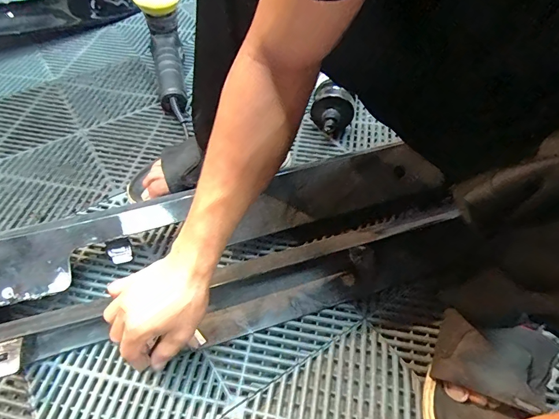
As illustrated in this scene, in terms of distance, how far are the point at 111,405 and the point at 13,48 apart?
81.9 centimetres

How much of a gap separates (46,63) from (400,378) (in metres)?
0.929

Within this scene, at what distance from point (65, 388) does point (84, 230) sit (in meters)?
0.195

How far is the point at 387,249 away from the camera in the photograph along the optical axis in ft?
1.919

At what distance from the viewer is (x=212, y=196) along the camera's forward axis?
1.287 feet

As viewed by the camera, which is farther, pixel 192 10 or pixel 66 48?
pixel 192 10

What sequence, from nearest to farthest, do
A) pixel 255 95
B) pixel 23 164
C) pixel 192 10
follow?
pixel 255 95 < pixel 23 164 < pixel 192 10

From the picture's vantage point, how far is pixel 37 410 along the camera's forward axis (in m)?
0.433

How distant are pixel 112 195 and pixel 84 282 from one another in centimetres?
17.1

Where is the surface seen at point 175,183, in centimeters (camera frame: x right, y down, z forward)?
(-16.1, -4.0, 59.1)

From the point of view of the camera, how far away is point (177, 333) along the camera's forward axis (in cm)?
40.0

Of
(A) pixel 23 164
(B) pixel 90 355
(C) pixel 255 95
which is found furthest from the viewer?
(A) pixel 23 164

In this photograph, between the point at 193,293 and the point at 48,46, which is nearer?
the point at 193,293

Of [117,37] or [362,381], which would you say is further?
[117,37]

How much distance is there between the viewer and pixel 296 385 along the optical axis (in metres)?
0.463

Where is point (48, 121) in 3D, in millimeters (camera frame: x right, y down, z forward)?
(-465, -178, 755)

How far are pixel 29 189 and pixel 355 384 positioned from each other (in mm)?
602

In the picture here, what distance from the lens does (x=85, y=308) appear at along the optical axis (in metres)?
0.498

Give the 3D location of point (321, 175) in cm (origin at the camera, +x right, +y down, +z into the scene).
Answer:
(6.5, -5.2, 60.9)

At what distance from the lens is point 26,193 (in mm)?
638

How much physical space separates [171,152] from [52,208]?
22.5cm

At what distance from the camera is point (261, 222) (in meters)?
0.570

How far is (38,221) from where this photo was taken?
1.991 ft
